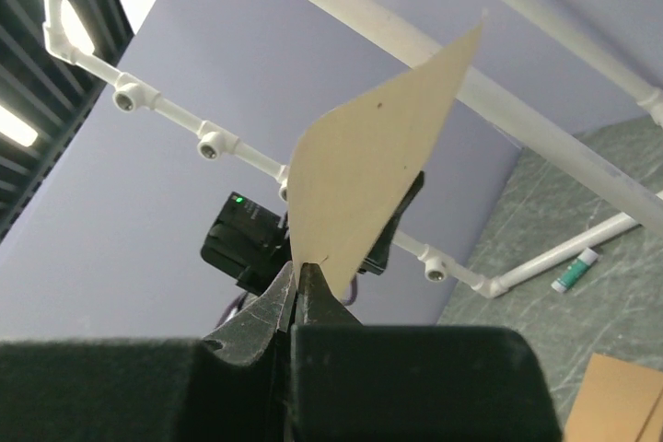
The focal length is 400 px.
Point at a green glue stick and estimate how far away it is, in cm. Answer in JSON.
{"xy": [579, 267], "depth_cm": 61.2}
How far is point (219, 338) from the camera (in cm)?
8.1
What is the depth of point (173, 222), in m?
0.84
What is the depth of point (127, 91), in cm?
60.5
